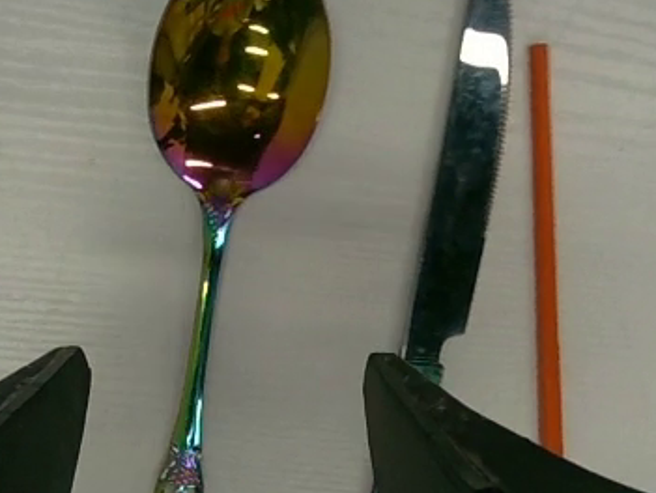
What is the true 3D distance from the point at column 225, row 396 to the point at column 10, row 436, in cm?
approx 11.6 cm
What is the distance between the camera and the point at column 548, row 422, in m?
The point at column 548, row 422 sits about 0.228 m away.
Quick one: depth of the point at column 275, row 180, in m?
The camera is 0.189 m from the point at column 275, row 180.
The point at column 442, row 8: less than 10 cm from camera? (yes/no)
No.
